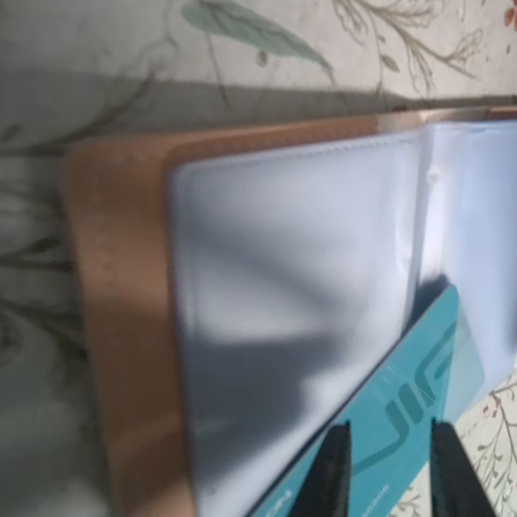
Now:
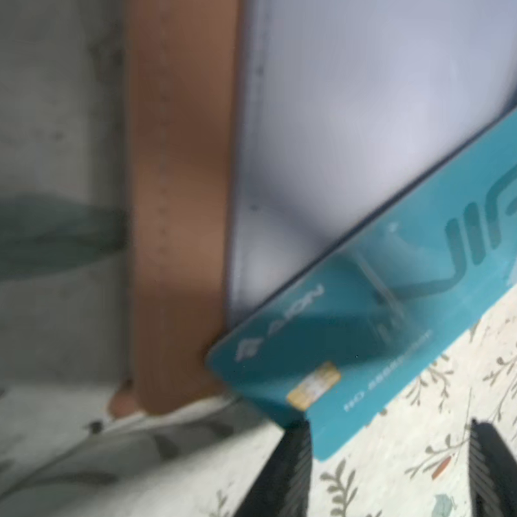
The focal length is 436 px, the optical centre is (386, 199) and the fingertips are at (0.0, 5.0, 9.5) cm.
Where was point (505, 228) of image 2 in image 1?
[436, 388]
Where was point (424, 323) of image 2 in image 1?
[379, 482]
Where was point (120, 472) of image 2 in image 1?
out of view
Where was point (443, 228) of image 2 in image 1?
[383, 411]
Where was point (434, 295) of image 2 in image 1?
[384, 459]
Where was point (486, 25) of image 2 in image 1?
[374, 290]
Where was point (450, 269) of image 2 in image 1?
[395, 435]
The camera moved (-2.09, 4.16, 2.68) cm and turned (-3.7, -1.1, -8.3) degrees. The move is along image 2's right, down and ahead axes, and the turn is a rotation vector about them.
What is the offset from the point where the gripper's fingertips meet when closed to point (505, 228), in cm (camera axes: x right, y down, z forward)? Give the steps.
Match in image 1: (436, 388)
Lens distortion: small, but non-square pixels can throw off triangulation
Depth by eye ≈ 10.5 cm
Right of the camera = (x - centre x) · depth / focal length = (505 - 386) · 10.5 / 436 = 2.9 cm
Down from the camera = (y - centre y) · depth / focal length = (228 - 199) · 10.5 / 436 = 0.7 cm
Offset = (right, down, depth) - fingertips = (2.9, 0.7, 10.5) - (0.0, 5.0, 9.5) = (2.9, -4.3, 1.0) cm
Between the fingers? no
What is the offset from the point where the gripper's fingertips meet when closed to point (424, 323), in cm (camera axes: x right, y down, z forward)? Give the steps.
Match in image 1: (379, 482)
Lens distortion: small, but non-square pixels can throw off triangulation
Depth by eye ≈ 10.0 cm
Right of the camera = (x - centre x) · depth / focal length = (424 - 386) · 10.0 / 436 = 0.9 cm
Down from the camera = (y - centre y) · depth / focal length = (323 - 199) · 10.0 / 436 = 2.8 cm
Offset = (right, down, depth) - fingertips = (0.9, 2.8, 10.0) - (0.0, 5.0, 9.5) = (0.9, -2.2, 0.5) cm
Between the fingers? no
